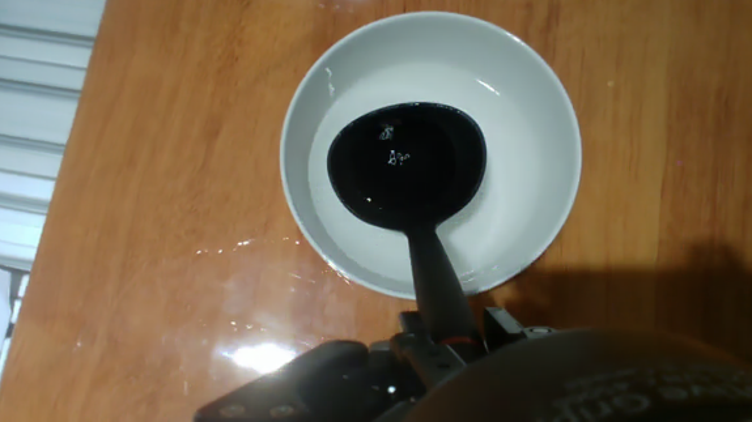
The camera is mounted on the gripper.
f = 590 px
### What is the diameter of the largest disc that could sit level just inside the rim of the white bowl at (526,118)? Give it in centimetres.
17.1cm

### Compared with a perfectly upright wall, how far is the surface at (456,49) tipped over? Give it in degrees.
15°

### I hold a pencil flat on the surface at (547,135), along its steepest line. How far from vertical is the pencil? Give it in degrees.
11°

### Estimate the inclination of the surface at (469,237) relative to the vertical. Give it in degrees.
81°

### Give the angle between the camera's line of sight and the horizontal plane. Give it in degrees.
79°

